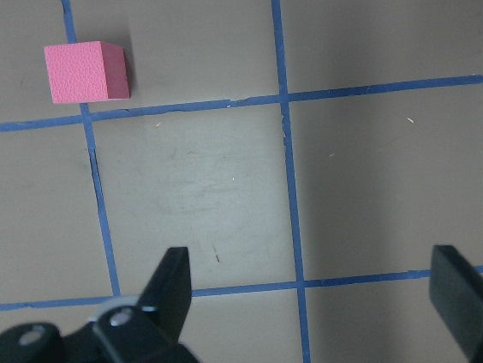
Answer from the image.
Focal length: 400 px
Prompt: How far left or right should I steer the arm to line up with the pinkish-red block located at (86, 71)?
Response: 218 mm to the left to line up with the pinkish-red block located at (86, 71).

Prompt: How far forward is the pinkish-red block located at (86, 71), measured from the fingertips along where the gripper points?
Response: I'd say 268 mm.

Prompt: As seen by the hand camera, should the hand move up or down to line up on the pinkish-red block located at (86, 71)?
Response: Should be up.

